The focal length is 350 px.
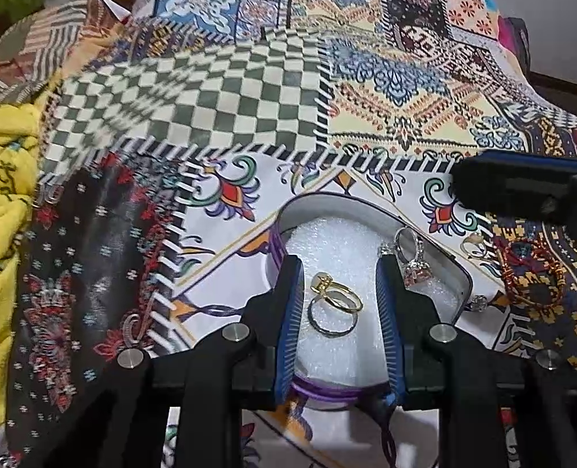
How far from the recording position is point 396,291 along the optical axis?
3.88 inches

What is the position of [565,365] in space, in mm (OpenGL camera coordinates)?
(61, -34, -59)

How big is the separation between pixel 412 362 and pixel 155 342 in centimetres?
12.3

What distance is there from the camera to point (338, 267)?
16.2 centimetres

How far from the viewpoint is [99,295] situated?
17.9 centimetres

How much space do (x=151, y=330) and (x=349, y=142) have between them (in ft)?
0.551

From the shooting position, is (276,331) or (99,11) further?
(99,11)

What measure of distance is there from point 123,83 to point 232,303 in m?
0.228

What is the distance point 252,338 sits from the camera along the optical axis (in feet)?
0.273

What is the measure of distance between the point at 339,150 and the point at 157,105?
0.132 metres

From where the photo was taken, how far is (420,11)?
524mm

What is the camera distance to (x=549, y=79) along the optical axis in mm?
1452

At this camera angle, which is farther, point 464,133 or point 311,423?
point 464,133

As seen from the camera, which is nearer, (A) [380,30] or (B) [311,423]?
(B) [311,423]

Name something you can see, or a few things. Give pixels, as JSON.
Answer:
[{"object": "silver ring", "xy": [334, 320]}, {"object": "small ring", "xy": [476, 303]}, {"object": "stone-set ring", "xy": [413, 257]}, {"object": "red bead bracelet", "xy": [530, 280]}, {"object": "gold ring", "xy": [336, 288]}]

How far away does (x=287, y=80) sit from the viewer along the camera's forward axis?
244 millimetres

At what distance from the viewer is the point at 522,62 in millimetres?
1131

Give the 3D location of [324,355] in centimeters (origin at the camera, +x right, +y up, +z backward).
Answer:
(1.3, -5.0, -13.9)
